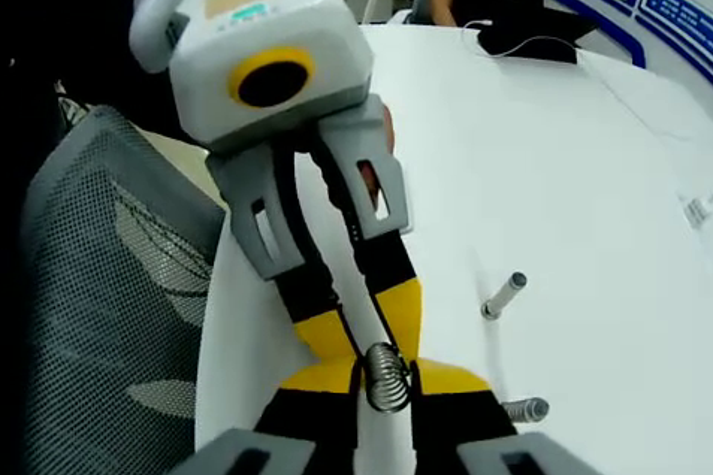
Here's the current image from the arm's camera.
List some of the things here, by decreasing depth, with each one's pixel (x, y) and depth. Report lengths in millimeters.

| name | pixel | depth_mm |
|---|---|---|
| black laptop | [543, 33] | 483 |
| metal bolt | [492, 309] | 215 |

